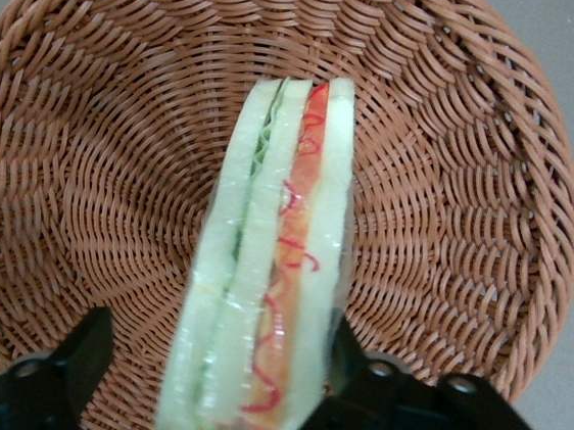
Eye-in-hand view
How do I get my jaws over to the sandwich seen at (x=268, y=267)? Need all three directions.
a) right 0.02 m, up 0.03 m and back 0.03 m
b) right 0.02 m, down 0.03 m and back 0.03 m
=> a
